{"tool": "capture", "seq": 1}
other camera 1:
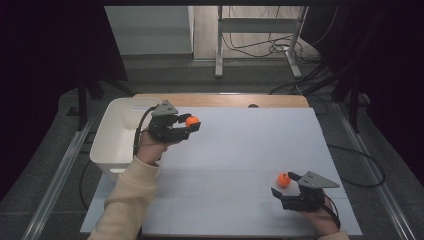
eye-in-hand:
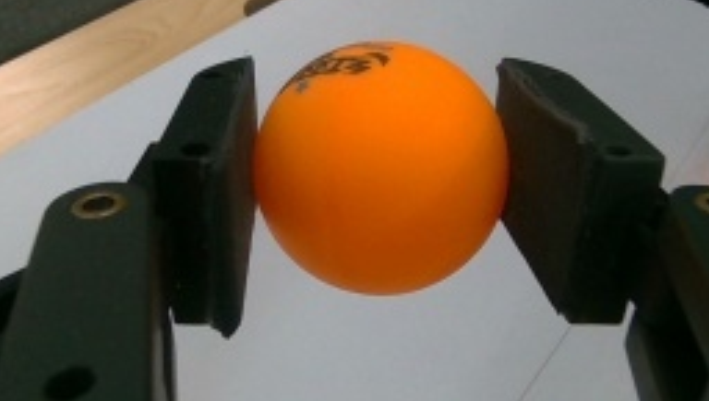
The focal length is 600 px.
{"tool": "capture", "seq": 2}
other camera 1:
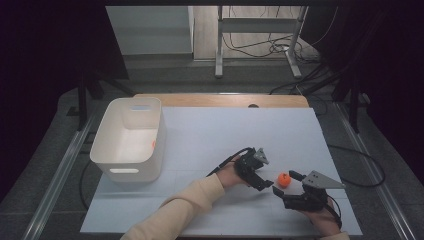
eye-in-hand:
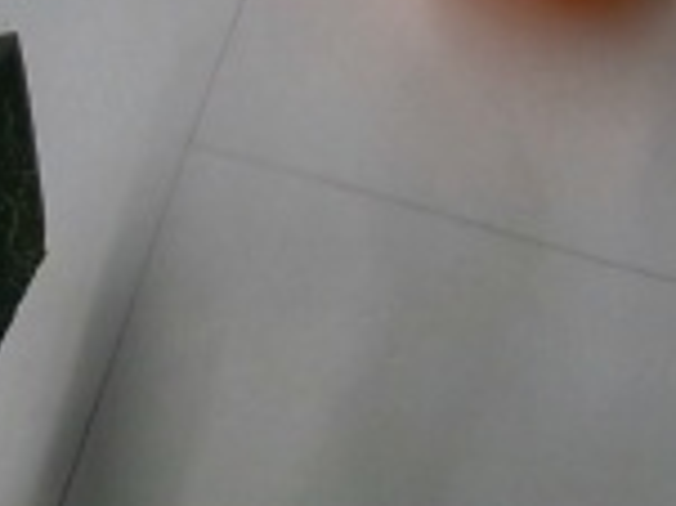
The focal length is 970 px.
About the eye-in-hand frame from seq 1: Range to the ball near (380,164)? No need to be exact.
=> Approximately 0.09 metres.
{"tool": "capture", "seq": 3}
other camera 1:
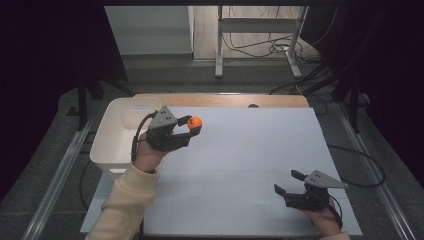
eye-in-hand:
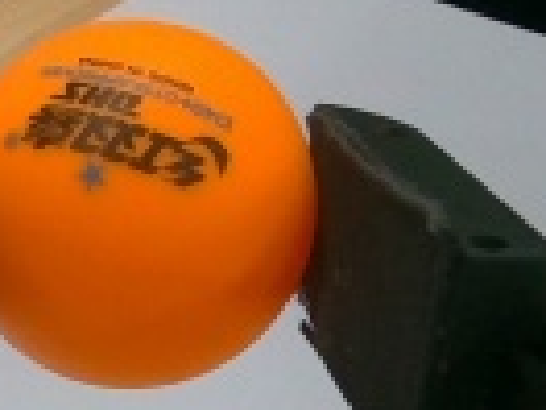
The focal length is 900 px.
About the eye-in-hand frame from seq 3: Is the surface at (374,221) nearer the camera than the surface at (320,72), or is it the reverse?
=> The surface at (374,221).
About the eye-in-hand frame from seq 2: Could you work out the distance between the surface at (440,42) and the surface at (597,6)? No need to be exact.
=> It comes to 0.03 metres.
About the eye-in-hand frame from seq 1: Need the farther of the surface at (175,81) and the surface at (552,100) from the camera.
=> The surface at (175,81) is the more distant one.
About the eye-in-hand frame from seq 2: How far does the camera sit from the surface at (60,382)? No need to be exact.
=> Estimated at 0.12 metres.
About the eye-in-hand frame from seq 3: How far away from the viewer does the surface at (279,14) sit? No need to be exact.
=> Approximately 0.58 metres.
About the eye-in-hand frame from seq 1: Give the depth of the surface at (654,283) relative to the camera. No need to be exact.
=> Maybe 0.08 metres.
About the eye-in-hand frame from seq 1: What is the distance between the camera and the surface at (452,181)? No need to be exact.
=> 0.10 metres.
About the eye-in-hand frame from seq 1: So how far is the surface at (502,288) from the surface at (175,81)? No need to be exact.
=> Approximately 0.24 metres.
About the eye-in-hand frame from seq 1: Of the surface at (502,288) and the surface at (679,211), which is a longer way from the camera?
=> The surface at (502,288) is further.
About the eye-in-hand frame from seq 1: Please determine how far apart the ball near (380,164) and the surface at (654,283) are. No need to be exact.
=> Straight line: 0.04 metres.
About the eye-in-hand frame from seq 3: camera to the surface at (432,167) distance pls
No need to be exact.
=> I'd say 0.10 metres.
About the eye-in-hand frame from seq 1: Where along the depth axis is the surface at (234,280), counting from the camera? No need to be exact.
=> The surface at (234,280) sits about 0.09 metres away.
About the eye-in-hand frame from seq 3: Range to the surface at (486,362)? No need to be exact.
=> It's roughly 0.09 metres from the lens.
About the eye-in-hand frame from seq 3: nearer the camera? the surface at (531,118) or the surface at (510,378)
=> The surface at (510,378).
